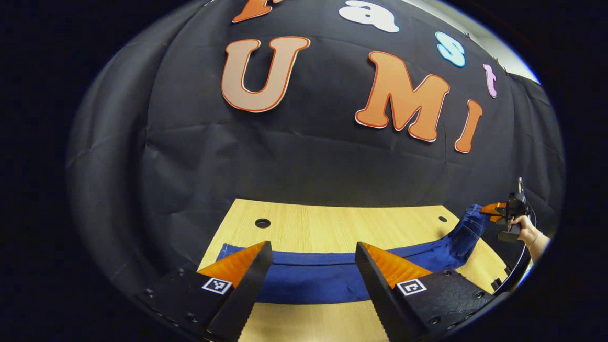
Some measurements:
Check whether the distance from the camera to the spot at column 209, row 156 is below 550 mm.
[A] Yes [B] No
[A]
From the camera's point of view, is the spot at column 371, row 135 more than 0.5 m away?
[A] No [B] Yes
[A]
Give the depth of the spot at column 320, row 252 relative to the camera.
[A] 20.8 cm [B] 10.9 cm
[A]
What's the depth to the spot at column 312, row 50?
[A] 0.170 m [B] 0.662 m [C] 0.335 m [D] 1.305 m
[A]
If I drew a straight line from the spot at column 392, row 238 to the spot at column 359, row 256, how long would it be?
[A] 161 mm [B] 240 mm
[A]
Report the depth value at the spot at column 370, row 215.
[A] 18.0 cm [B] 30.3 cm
[B]
